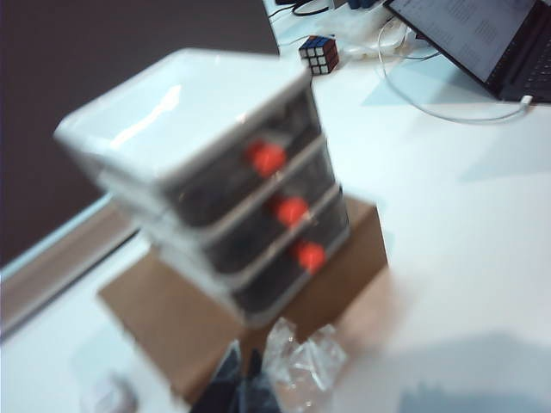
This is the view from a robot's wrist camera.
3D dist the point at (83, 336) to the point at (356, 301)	332 millimetres
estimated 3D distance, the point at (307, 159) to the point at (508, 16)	617 millimetres
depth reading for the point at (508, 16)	667 millimetres
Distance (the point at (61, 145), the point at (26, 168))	58 millimetres
